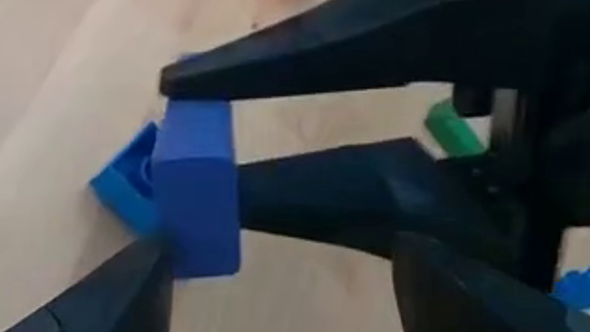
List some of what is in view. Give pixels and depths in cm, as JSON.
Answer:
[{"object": "smooth blue plastic block", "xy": [199, 186], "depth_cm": 10.5}]

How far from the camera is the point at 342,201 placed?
0.479ft

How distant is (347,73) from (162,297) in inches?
2.45

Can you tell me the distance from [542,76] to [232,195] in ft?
0.223

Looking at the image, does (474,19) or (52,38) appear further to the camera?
(52,38)

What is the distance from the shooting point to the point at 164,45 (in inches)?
11.56

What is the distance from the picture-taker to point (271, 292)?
28.6 cm

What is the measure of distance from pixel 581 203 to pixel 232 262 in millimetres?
81

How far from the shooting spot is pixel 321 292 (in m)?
0.309

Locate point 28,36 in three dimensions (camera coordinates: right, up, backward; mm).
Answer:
(-113, 55, -243)

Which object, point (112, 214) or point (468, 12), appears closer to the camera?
point (468, 12)

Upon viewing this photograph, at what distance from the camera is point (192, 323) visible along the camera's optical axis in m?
0.251

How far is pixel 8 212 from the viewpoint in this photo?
211 mm

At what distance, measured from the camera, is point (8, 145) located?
0.722 feet

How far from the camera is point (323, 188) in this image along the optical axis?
0.149 meters

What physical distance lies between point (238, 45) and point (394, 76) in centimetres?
3.4

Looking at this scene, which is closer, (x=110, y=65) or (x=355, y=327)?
(x=110, y=65)

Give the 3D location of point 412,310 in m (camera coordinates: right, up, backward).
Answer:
(0.018, -0.023, -0.098)
